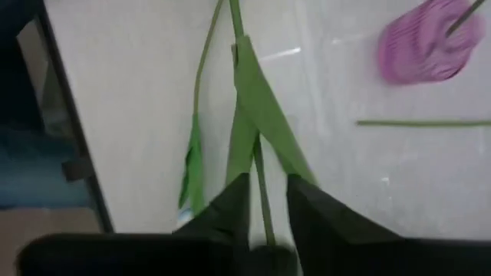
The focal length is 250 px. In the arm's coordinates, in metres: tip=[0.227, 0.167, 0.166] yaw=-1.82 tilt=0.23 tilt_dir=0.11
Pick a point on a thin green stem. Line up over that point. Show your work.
Thin green stem: at (365, 123)
Going straight down, the gripper lands at: (269, 134)
Offset right in the image ≈ 0.104 m
Offset up in the image ≈ 0.013 m
Image right, in the arm's axes = (cos(yaw), sin(yaw)) = (cos(-1.82), sin(-1.82)) = (-0.247, -0.969)
Image up, in the arm's axes = (-sin(yaw), cos(yaw)) = (0.969, -0.247)
Move = offset right × image right + offset up × image up = 0.104 × (-0.247, -0.969) + 0.013 × (0.969, -0.247) = (-0.013, -0.104) m
New position = tip + move = (0.227, 0.167) + (-0.013, -0.104) = (0.214, 0.063) m
Length of the move = √((-0.013)² + (-0.104)²) = 0.105 m
Already lined up (within 0.02 m)? 0.105 ≥ 0.02, so no
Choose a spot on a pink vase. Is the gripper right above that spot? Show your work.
Pink vase: at (423, 57)
Going straight down, the gripper lands at: (269, 134)
Offset right in the image ≈ 0.121 m
Offset up in the image ≈ 0.071 m
Image right, in the arm's axes = (cos(yaw), sin(yaw)) = (cos(-1.82), sin(-1.82)) = (-0.247, -0.969)
Image up, in the arm's axes = (-sin(yaw), cos(yaw)) = (0.969, -0.247)
Move = offset right × image right + offset up × image up = 0.121 × (-0.247, -0.969) + 0.071 × (0.969, -0.247) = (0.039, -0.135) m
New position = tip + move = (0.227, 0.167) + (0.039, -0.135) = (0.266, 0.032) m
Length of the move = √(0.039² + (-0.135)²) = 0.141 m
Lined up (within 0.02 m)? 0.141 ≥ 0.02, so no
